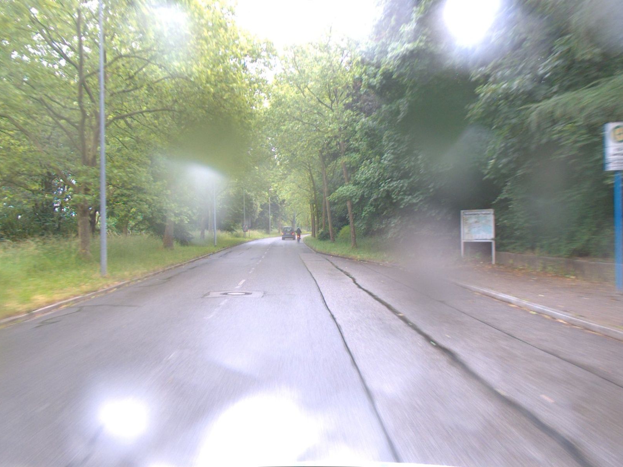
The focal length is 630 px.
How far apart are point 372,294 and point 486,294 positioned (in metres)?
2.68

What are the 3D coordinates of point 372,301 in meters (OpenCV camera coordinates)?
(1.36, 1.43, 14.05)

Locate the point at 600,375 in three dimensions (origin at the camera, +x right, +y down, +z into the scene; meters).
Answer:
(3.03, 1.42, 6.62)

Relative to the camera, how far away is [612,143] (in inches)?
493

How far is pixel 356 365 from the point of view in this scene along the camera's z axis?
723cm

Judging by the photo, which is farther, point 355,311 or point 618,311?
point 355,311

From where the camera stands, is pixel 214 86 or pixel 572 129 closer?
pixel 572 129

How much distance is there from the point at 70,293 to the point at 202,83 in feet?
30.5

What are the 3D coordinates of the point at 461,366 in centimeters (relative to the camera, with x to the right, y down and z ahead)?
(175, 148, 734)

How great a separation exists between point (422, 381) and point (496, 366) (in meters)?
1.22

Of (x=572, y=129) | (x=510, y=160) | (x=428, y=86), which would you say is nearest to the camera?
(x=572, y=129)

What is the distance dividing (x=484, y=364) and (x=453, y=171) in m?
16.4

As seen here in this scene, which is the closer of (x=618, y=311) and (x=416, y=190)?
(x=618, y=311)

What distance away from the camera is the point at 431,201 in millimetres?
27152

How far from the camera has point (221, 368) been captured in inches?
279

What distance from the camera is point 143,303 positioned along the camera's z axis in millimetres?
13610

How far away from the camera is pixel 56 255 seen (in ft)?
70.7

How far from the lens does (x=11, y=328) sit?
410 inches

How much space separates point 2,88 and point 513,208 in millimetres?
16312

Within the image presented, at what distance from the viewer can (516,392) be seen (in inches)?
244

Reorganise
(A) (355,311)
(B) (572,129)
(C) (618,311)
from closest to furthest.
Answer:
(C) (618,311)
(A) (355,311)
(B) (572,129)

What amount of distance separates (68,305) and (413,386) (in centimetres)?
975

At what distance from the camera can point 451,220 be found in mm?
25029
